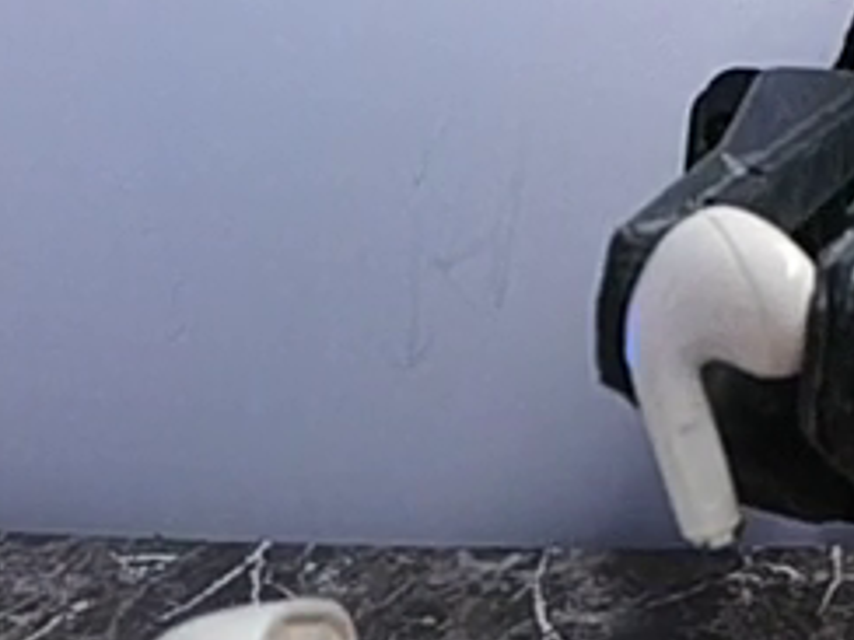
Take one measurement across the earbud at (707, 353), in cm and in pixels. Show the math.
Physical size ~ 2.6 cm
Edges: (661, 475), (758, 220)
Size in pixels = sqrt((758 - 661)**2 + (475 - 220)**2) = 273 px
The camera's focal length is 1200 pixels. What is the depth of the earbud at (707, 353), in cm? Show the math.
Distance from the camera = focal length * physical size / size in pixels = 1200 * 2.6 / 273 = 11.4 cm
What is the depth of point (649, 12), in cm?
68.9
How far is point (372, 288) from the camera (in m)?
0.77
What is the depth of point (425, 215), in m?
0.75
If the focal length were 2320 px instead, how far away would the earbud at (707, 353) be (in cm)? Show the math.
Distance from the camera = focal length * physical size / size in pixels = 2320 * 2.6 / 273 = 22.1 cm
